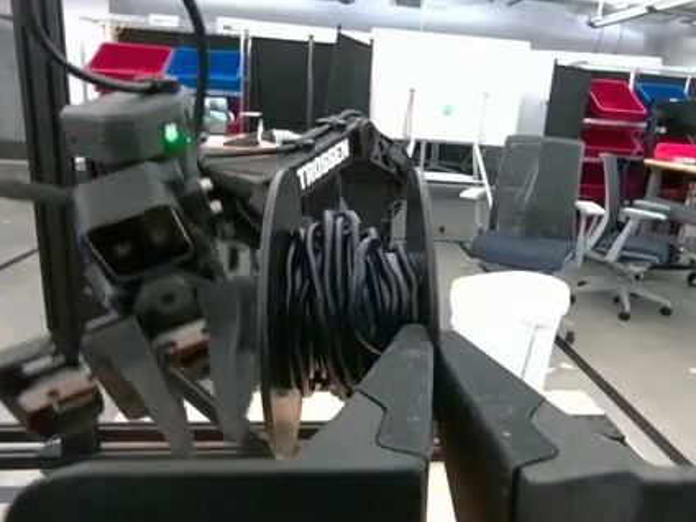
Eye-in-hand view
Operator: Checking: how far is pixel (x=647, y=248) from my camera right now?
A: 329 centimetres
B: 592 centimetres
Robot: A
Operator: As seen in the photo, which lies farther from the camera: pixel (x=614, y=194) or pixel (x=429, y=58)?
A: pixel (x=614, y=194)
B: pixel (x=429, y=58)
Robot: B
Operator: Where along the depth axis is pixel (x=424, y=140), counting from the camera?
A: 177 centimetres
B: 485 centimetres
C: 293 centimetres
D: 107 centimetres
Robot: B
Operator: Let me know the depth of pixel (x=448, y=419).
A: 9 centimetres
B: 5 centimetres
C: 1 centimetre
D: 3 centimetres
Robot: A
Operator: Need depth of pixel (x=621, y=274) from the camera.
A: 181 centimetres
B: 364 centimetres
C: 731 centimetres
D: 1468 centimetres
Robot: B
Operator: What's the z-distance of pixel (x=429, y=86) from the camera?
A: 469 centimetres
B: 686 centimetres
C: 1004 centimetres
Robot: A
